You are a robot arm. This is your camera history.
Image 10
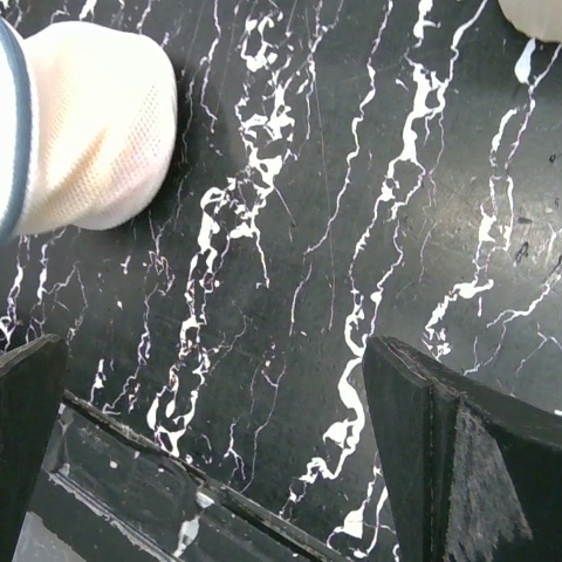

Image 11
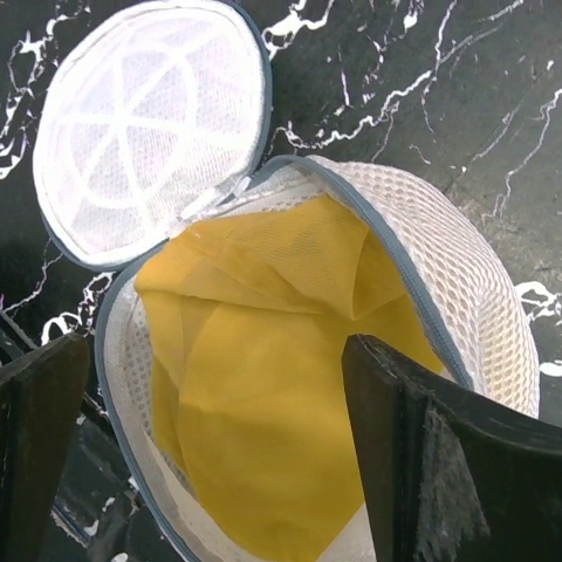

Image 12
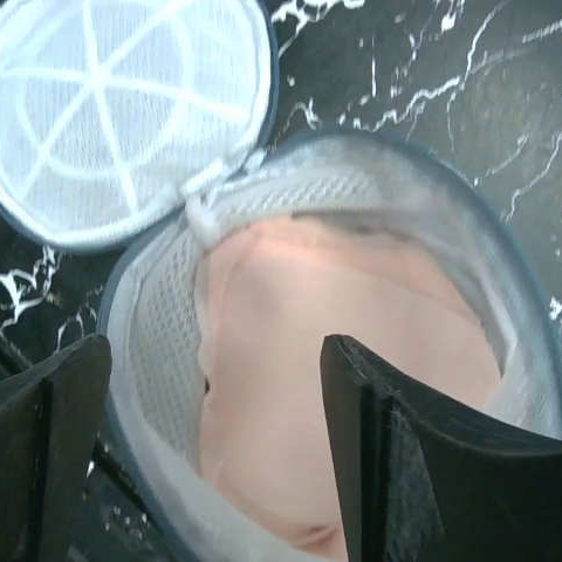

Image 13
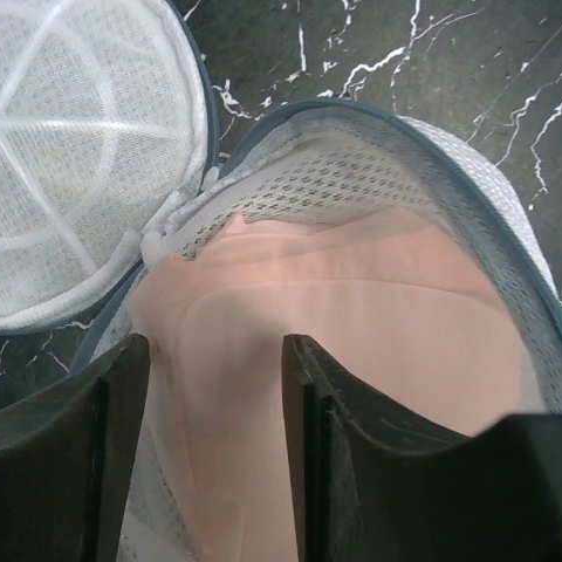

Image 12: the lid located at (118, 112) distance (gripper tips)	0.153 m
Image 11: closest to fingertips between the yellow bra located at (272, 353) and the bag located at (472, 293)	The yellow bra
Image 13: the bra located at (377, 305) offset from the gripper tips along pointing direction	0.016 m
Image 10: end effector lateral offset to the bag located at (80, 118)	Left 0.093 m
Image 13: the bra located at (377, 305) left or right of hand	Right
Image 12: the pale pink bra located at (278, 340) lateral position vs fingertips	Right 0.026 m
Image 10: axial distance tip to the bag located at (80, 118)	0.213 m
